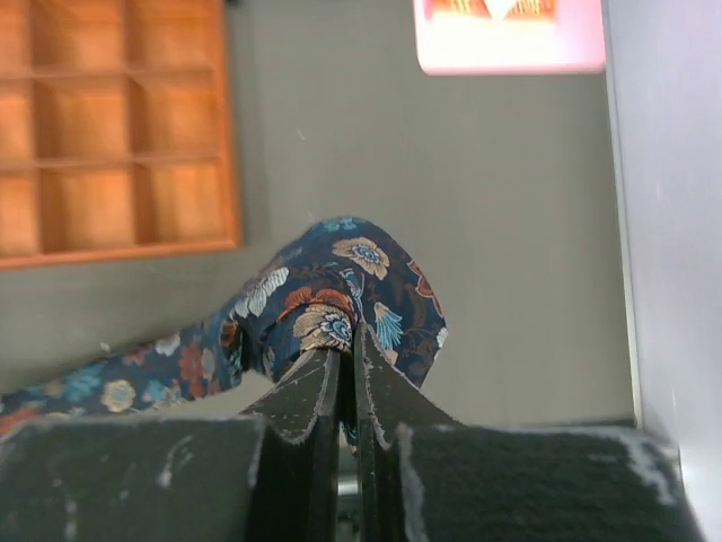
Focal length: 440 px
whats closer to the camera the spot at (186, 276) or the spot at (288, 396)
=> The spot at (288, 396)
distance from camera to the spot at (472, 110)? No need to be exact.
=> 489 mm
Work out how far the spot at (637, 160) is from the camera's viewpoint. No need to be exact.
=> 495 mm
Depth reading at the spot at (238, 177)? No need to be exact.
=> 460 mm
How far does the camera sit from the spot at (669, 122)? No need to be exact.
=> 454 mm
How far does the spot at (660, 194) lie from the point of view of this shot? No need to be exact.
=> 471 mm
